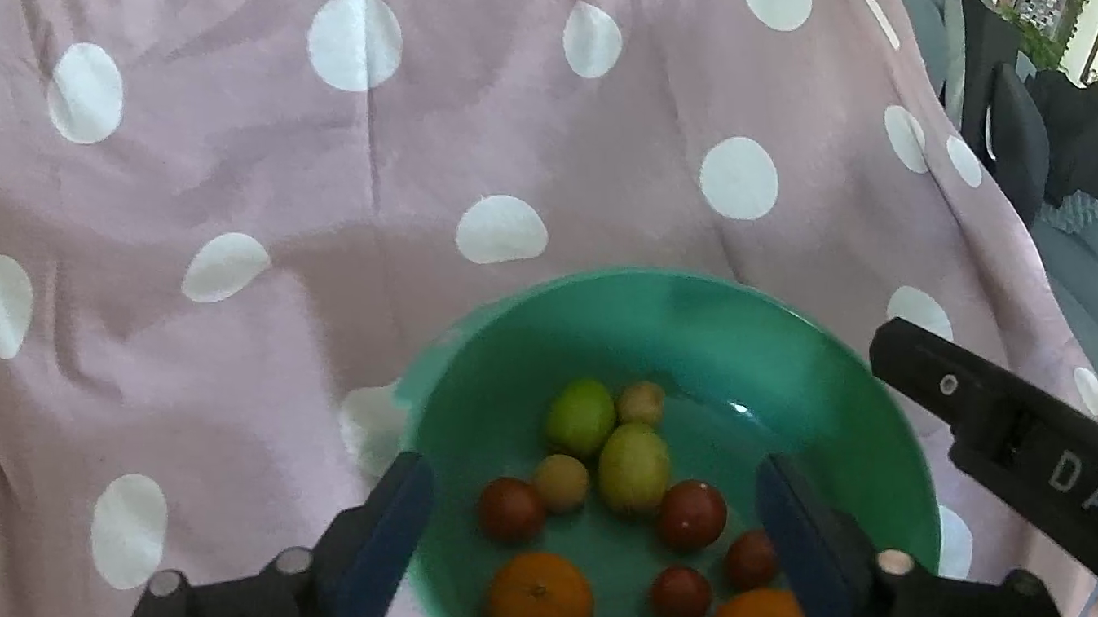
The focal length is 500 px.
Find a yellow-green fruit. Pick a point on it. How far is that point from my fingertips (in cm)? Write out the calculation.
Where the fingertips would meet: pixel (598, 461), depth ~ 13.1 cm
Yellow-green fruit: pixel (637, 460), depth ~ 21.3 cm
Ahead = object depth - fingertip depth = 21.3 - 13.1 = 8.2 cm
Right of the fingertips ~ 1.6 cm
Down from the fingertips ~ 2.1 cm
Straight-line distance = sqrt(ahead**2 + right**2 + down**2) = sqrt(8.2**2 + 1.6**2 + 2.1**2) = 8.6 cm
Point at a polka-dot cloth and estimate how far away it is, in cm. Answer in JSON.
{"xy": [265, 121], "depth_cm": 25.0}
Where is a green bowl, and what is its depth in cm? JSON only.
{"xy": [754, 379], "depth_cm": 25.0}
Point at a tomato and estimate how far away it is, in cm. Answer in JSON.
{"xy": [690, 518], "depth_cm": 20.5}
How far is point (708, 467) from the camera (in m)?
0.246
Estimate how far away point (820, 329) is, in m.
0.221
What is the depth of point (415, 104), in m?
0.310
